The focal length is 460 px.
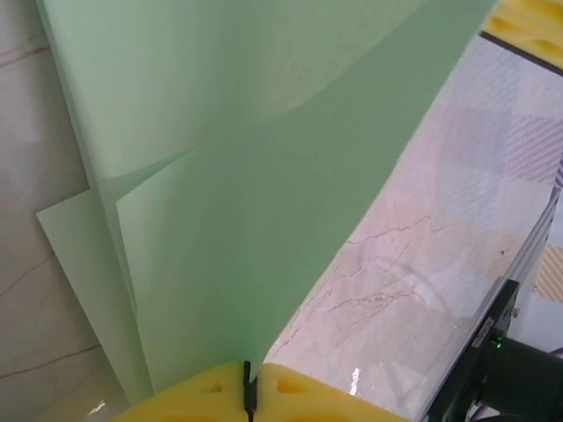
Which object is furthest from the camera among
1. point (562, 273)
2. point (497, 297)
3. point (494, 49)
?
point (562, 273)

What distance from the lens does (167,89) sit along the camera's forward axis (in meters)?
0.071

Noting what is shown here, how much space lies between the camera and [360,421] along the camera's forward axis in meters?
0.067

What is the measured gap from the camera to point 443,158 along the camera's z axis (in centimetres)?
20.5

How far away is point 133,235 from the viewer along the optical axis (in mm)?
73

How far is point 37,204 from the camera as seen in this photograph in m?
0.064

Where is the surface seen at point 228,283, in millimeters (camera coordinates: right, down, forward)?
(-10, 14, 87)

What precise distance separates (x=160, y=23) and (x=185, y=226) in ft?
0.109

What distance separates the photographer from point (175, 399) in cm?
7.2

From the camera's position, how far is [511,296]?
44.6cm

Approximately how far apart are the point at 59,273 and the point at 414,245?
16.6cm

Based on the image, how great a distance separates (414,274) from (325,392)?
15.2 cm

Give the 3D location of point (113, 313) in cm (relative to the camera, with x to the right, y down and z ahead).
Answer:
(-2.9, 1.8, 7.7)

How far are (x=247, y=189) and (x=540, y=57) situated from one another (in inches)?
2.46

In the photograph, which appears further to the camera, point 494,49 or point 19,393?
point 494,49

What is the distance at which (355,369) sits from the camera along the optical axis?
18.8 cm

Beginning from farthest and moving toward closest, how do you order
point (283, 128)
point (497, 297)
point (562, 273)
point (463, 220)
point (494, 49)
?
point (562, 273) > point (497, 297) > point (463, 220) > point (494, 49) > point (283, 128)

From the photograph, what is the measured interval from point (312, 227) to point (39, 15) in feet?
0.200

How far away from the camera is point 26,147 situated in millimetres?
60

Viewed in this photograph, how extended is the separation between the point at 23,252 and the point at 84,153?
17 mm

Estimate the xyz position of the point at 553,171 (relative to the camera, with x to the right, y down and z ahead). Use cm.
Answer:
(29.2, -4.2, 50.8)

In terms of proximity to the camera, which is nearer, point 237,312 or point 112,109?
point 112,109

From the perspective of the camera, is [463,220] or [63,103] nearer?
[63,103]
